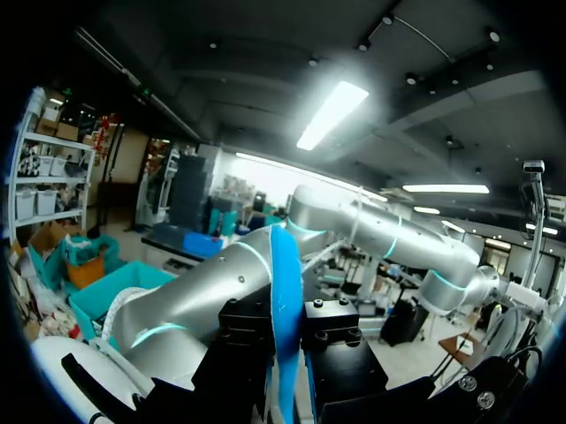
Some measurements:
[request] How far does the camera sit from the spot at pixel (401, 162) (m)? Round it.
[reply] 3.35
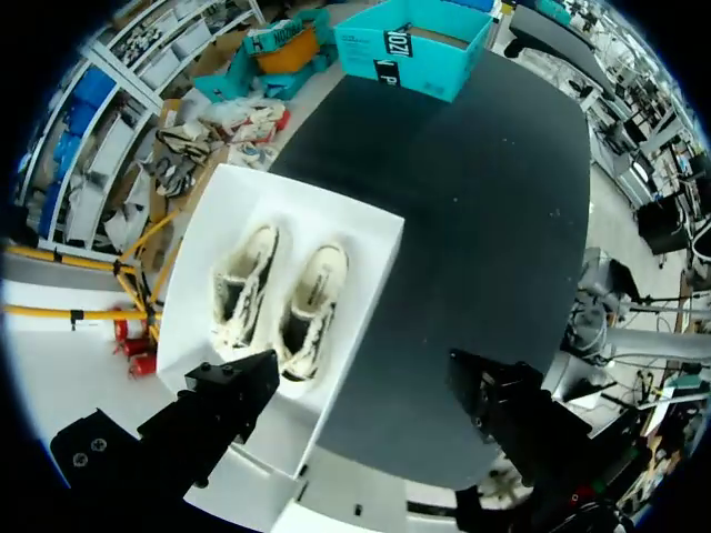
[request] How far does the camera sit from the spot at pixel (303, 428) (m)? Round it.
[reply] 0.34
